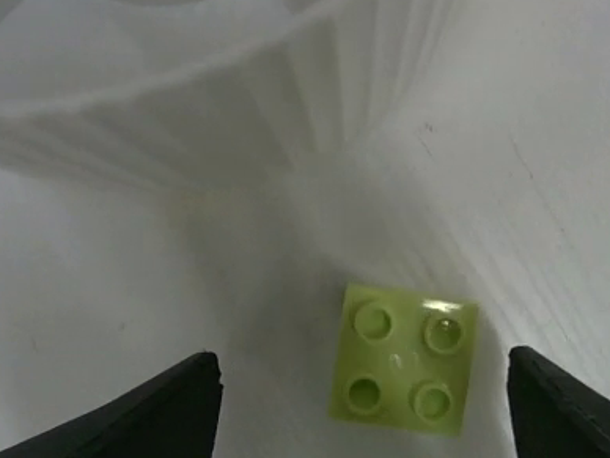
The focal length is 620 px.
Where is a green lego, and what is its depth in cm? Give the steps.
Position in the image: (404, 358)
Edge pixels: (394, 426), (413, 293)
Span in pixels = √((413 − 394)² + (426 − 293)²) = 134 px
Actual span ≈ 3.1 cm
Distance = focal length × actual span / span in pixels = 620 × 3.1 / 134 = 14.3 cm
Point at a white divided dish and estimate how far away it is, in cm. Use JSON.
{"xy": [181, 43], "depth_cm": 16.0}
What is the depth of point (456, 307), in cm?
14.5
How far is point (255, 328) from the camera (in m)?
0.16
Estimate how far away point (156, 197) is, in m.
0.16
